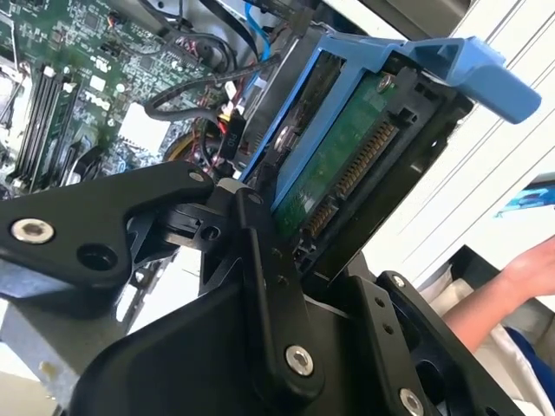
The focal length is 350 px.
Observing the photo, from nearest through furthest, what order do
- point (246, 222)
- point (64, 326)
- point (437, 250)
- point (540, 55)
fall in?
point (64, 326) < point (246, 222) < point (540, 55) < point (437, 250)

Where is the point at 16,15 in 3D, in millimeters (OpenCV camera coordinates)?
(-251, -185, 330)

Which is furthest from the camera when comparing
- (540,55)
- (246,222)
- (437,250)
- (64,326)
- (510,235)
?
(510,235)

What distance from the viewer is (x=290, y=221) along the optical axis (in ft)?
0.384

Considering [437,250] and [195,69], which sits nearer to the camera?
[195,69]

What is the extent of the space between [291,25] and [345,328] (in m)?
0.163

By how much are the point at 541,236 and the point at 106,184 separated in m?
0.735

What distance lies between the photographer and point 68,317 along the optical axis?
0.220 feet

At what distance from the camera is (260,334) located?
6.9 centimetres

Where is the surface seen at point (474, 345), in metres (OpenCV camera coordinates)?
(0.377, 0.264, 0.646)

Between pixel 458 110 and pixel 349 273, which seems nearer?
pixel 458 110

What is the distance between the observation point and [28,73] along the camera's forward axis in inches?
13.87

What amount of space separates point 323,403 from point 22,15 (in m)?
0.429

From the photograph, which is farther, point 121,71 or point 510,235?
point 510,235

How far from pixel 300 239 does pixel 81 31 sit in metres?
0.354

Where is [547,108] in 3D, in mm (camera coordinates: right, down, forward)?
(309, -112, 387)

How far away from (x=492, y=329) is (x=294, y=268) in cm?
75.8

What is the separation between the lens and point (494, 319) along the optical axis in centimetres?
63.6

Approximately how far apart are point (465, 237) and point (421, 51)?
0.465m

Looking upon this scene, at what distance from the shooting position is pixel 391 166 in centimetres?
9.5

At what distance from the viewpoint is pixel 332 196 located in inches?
4.10

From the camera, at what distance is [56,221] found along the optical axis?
0.071 meters

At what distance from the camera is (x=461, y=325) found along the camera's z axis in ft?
2.100
